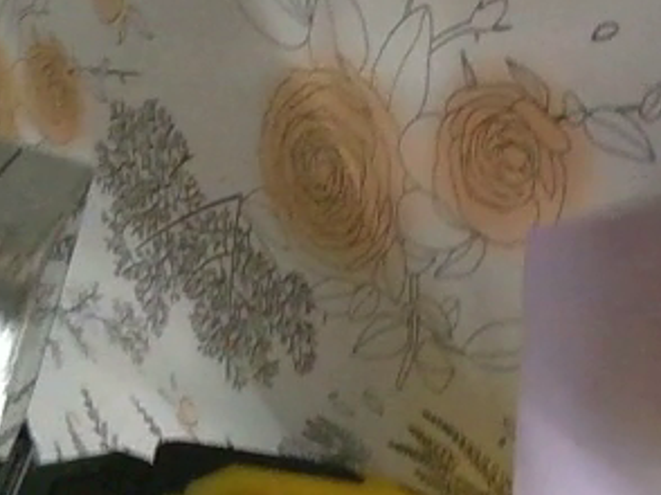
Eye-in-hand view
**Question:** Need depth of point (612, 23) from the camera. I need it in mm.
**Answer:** 117 millimetres

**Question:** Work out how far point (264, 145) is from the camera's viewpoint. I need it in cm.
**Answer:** 18.2 centimetres

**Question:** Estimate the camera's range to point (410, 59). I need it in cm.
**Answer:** 14.7 centimetres

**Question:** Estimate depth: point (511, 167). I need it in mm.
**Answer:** 136 millimetres

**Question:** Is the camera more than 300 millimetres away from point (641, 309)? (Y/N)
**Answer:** N

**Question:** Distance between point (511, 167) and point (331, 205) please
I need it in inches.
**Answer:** 1.8 inches

